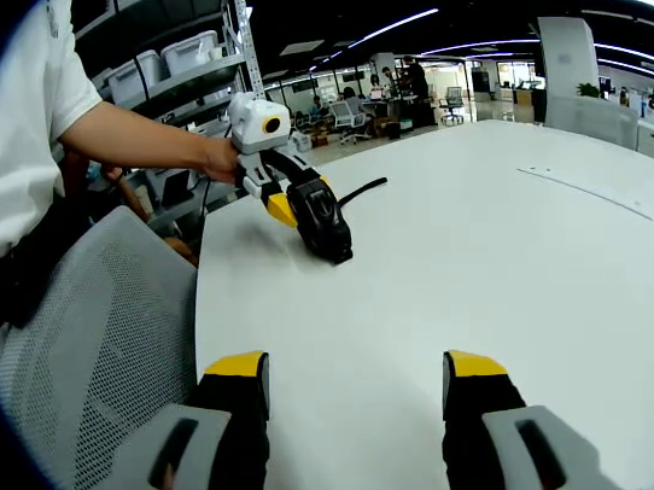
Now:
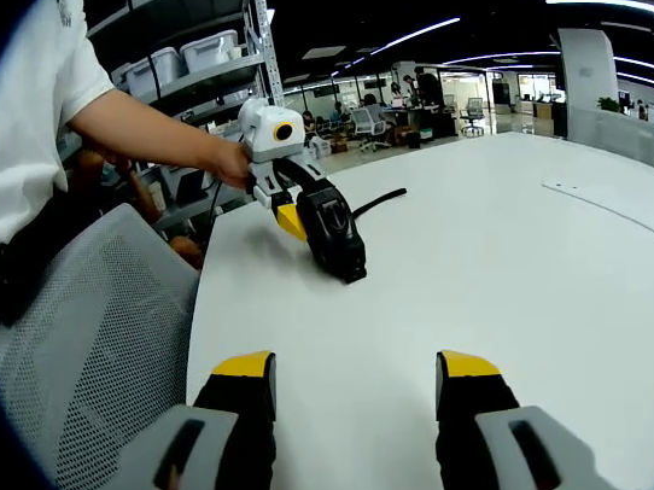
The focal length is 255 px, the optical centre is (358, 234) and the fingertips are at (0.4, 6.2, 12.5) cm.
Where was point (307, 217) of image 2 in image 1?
[296, 205]
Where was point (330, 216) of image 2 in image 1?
[317, 205]
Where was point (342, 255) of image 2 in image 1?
[330, 240]
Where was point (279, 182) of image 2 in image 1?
[268, 173]
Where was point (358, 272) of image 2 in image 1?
[345, 254]
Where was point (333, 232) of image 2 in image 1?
[321, 219]
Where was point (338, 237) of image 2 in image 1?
[326, 223]
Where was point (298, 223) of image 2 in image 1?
[289, 211]
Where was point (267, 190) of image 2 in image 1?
[257, 180]
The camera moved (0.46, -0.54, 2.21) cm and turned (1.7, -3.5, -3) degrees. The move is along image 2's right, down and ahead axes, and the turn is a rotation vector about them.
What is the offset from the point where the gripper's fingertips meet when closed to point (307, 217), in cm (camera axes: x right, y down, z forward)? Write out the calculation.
Match in image 1: (296, 205)
Lens distortion: small
Without the rotation = (296, 205) rotated by (-1.7, 3.5, 3) degrees = (314, 210)
Parallax in x = 314 − 307 = 7 px, too small to triangulate
Estimated depth ≈ 26.6 cm
Right of the camera ≈ -5.5 cm
Down from the camera ≈ -1.7 cm
From the fingertips = (right, down, depth) − fingertips = (-5.5, -1.7, 26.6) − (0.4, 6.2, 12.5) = (-5.9, -7.9, 14.1) cm
Would the fingertips close on that exact spot? no
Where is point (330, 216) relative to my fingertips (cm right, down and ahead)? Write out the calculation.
Match in image 1: (317, 205)
Lens distortion: small
Without the rotation = (317, 205) rotated by (-1.7, 3.5, 3) degrees = (334, 211)
Parallax in y = 211 − 216 = -5 px, too small to triangulate
Estimated depth ≈ 24.8 cm
Right of the camera = (x − centre x) × depth ÷ focal length = (330 − 358) × 24.8 ÷ 255 = -2.7 cm
Down from the camera = (y − centre y) × depth ÷ focal length = (216 − 234) × 24.8 ÷ 255 = -1.8 cm
From the fingertips = (right, down, depth) − fingertips = (-2.7, -1.8, 24.8) − (0.4, 6.2, 12.5) = (-3.1, -8.0, 12.3) cm
Would the fingertips close on that exact spot? no
